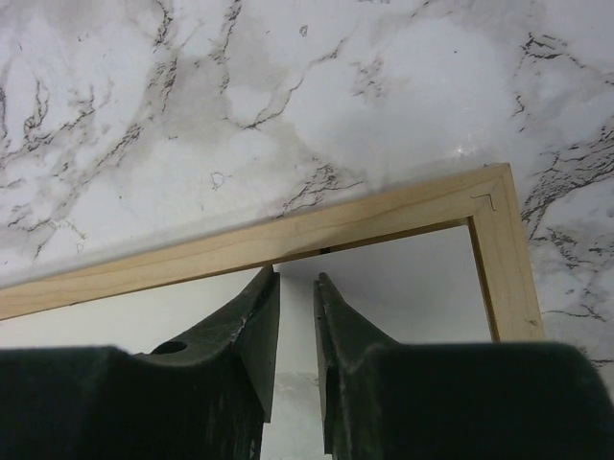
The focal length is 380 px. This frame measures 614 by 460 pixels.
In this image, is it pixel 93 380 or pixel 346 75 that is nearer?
pixel 93 380

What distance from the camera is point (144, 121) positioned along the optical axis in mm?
176

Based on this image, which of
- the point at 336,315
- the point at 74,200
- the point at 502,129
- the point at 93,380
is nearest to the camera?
the point at 93,380

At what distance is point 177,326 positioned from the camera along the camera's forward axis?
18.7cm

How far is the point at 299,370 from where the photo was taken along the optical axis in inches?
7.01

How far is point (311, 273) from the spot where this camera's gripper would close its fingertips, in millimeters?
19

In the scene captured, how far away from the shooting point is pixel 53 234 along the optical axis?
200 mm

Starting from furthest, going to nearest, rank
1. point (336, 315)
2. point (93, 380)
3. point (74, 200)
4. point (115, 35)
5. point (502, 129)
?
1. point (74, 200)
2. point (115, 35)
3. point (502, 129)
4. point (336, 315)
5. point (93, 380)

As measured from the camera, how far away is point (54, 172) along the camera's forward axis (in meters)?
0.19

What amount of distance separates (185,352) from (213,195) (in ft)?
0.36

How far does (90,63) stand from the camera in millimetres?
178

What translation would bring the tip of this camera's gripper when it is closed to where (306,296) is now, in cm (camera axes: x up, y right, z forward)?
(-0.9, 0.4, 2.1)

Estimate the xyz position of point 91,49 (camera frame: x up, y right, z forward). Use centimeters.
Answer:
(8.7, -10.4, 17.6)

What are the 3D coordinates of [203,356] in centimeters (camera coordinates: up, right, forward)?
(-2.3, -1.9, 6.9)

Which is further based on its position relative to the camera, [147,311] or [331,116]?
[147,311]

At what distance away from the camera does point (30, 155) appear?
195mm

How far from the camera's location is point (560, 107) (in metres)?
0.13

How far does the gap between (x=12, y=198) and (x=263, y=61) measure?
0.521ft

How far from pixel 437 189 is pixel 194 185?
108 mm

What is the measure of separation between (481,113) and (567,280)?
7.2cm

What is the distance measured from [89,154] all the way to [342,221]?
132 mm

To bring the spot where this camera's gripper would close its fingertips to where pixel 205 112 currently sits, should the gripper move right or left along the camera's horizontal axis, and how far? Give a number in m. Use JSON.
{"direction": "left", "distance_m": 0.041}

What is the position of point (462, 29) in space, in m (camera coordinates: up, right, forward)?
(0.075, 0.057, 0.138)

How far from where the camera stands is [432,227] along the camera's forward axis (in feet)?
0.49

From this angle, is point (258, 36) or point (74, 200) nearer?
point (258, 36)

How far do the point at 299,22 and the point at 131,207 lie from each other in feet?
0.38

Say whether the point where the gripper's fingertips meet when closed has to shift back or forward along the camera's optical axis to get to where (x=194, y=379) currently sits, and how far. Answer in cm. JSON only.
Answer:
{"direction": "back", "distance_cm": 9.3}
